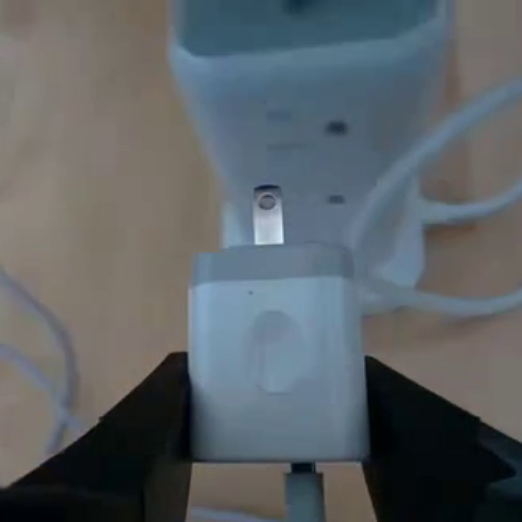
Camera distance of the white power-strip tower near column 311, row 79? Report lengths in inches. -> 4.5 in.
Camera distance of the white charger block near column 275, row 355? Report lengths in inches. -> 3.5 in.
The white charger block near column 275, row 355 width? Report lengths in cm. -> 3.0 cm.
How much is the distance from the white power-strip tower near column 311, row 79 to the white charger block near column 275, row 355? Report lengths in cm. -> 6.4 cm.
